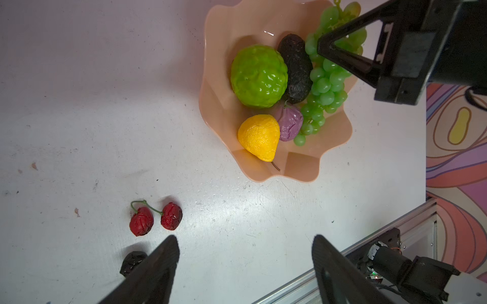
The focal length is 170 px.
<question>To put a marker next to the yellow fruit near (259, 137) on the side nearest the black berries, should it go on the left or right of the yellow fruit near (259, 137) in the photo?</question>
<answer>left</answer>
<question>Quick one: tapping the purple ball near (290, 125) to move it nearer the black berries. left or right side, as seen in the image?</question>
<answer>right</answer>
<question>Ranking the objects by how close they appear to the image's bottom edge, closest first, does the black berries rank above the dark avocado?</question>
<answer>yes</answer>
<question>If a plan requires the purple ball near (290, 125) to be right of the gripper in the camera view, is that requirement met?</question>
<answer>yes</answer>
